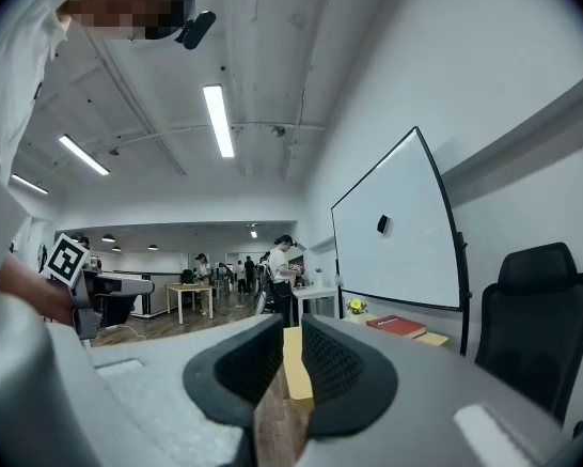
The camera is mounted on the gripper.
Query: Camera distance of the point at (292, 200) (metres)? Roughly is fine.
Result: ~3.75 metres
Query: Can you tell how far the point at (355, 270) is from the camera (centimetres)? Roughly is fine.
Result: ~132 centimetres
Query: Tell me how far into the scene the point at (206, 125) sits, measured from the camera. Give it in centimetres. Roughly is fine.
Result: ~201 centimetres
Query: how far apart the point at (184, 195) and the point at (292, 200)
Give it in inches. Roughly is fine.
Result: ~102 inches
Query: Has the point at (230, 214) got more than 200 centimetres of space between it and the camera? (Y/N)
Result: Y
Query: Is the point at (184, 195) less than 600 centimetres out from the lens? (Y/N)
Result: Y
